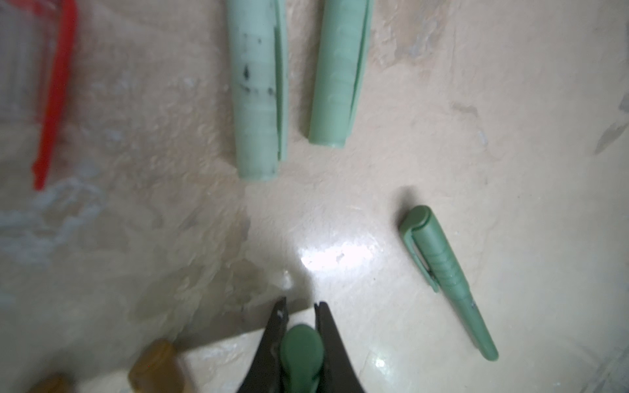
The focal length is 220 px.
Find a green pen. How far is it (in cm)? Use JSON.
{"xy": [256, 19], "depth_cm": 5.8}
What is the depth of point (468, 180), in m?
0.114
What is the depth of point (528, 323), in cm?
17.0
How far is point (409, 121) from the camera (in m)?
0.094
